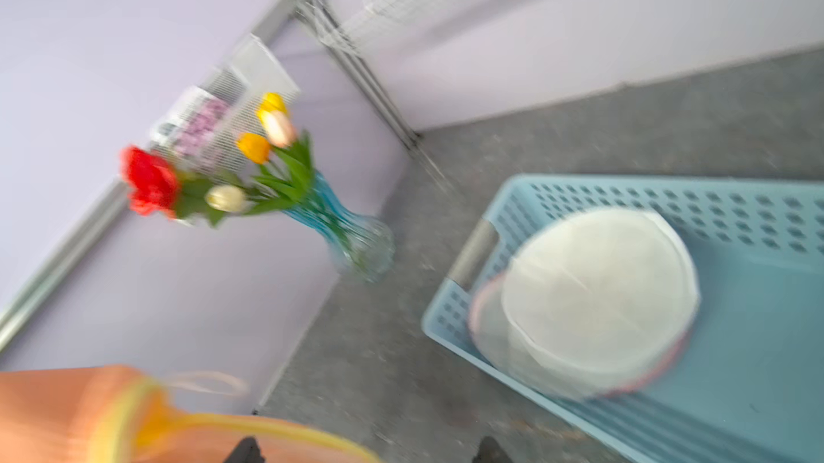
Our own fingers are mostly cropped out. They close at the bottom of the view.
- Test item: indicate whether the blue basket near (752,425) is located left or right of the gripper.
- Right.
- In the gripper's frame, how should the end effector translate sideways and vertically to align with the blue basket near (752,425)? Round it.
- Right 27 cm and down 14 cm.
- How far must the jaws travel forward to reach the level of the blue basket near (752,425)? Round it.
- Approx. 13 cm.
